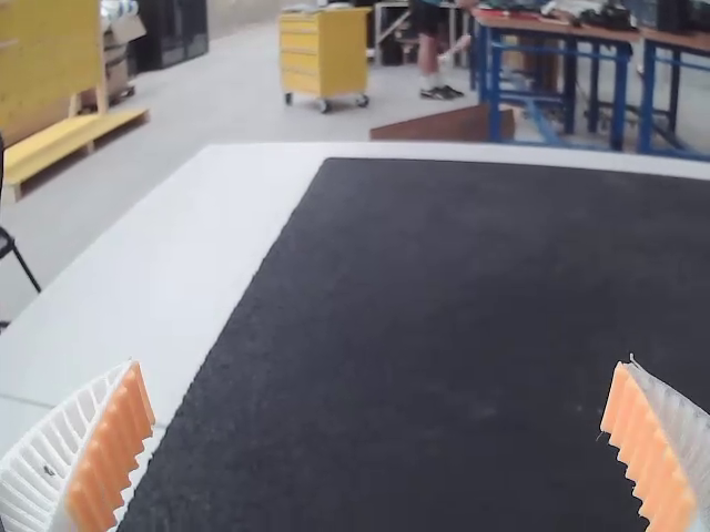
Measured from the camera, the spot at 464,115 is 2.96m away.
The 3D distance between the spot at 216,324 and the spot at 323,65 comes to 4.23m.
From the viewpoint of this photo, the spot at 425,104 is 4.81m away.
